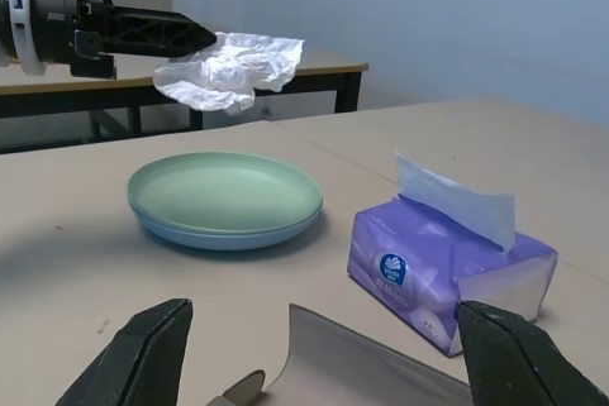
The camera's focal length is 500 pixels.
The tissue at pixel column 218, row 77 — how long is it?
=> Approx. 3.5 inches.
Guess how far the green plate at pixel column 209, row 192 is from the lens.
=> Approx. 20.6 inches.
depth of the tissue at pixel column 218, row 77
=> Approx. 13.2 inches.
